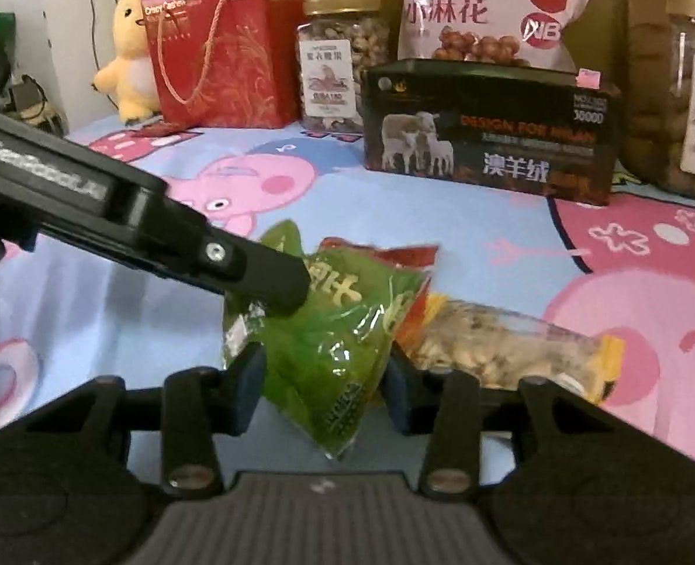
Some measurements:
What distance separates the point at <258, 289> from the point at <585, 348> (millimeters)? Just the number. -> 110
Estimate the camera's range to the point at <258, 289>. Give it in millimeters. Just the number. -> 127
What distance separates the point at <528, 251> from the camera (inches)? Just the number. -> 9.2
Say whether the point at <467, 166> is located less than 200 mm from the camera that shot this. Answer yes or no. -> No.
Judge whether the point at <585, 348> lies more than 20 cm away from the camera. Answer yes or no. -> No.
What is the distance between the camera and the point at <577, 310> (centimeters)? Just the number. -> 18.9
